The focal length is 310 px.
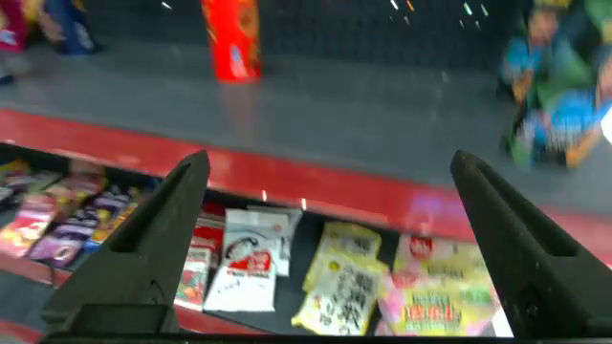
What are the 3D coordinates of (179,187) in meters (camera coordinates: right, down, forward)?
(-0.041, 0.005, 0.101)

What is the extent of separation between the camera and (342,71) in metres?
0.48

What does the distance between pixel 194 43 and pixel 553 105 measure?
0.55 m

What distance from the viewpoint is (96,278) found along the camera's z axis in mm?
70

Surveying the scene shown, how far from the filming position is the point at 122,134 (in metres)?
0.31

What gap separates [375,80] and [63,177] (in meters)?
0.94

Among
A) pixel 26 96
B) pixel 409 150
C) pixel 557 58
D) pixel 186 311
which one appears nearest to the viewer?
pixel 557 58

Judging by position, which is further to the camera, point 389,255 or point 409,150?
point 389,255

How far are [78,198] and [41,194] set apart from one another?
88 millimetres

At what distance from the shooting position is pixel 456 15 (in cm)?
43.4

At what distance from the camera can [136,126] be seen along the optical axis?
328 mm

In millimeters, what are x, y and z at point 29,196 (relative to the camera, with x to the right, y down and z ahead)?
(-739, 63, 836)

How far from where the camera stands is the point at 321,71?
477 mm

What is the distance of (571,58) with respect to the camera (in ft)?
0.72

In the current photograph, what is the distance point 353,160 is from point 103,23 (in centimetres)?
61.1

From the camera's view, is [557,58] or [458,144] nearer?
[557,58]

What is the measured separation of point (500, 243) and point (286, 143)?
0.23 meters

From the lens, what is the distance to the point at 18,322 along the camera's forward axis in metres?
1.00

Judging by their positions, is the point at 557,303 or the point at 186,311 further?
the point at 186,311

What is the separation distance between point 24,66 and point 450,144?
612mm

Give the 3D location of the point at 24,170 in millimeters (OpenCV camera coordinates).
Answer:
(-841, -7, 936)

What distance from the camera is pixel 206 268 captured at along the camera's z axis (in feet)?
2.07

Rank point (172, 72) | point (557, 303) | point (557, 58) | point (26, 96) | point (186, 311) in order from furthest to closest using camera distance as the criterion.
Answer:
1. point (186, 311)
2. point (172, 72)
3. point (26, 96)
4. point (557, 58)
5. point (557, 303)
